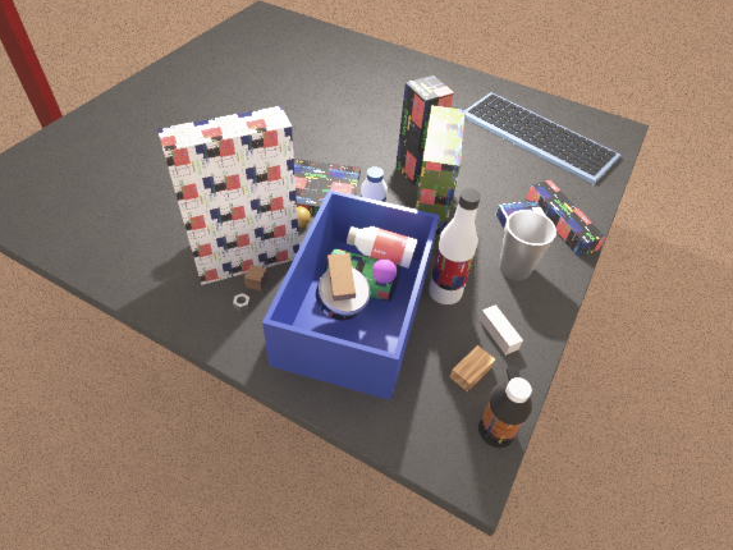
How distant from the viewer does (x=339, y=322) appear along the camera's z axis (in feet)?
3.034

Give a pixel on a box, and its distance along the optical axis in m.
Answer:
(236, 191), 0.840 m

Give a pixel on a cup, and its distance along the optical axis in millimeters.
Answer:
(521, 252), 942 millimeters

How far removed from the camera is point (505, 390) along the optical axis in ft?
2.406

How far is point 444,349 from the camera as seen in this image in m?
0.905

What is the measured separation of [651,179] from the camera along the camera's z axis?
8.197ft

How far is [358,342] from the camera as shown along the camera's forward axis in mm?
902

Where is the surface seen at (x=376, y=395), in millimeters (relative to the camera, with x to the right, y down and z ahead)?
(16, 186, 843)

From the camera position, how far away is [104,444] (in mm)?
1588

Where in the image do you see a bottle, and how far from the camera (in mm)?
(505, 413), 731 mm

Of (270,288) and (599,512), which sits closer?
(270,288)

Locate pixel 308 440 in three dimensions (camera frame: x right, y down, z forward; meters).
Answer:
(-0.171, 0.492, 1.626)

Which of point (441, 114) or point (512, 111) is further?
point (512, 111)

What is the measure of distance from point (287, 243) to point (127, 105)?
2.111 feet

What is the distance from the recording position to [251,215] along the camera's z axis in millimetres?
889

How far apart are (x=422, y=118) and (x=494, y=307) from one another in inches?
15.22

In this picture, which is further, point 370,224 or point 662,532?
point 662,532

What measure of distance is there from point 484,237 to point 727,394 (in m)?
1.283

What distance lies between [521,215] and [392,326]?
30.8 centimetres

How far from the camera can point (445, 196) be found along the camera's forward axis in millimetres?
942
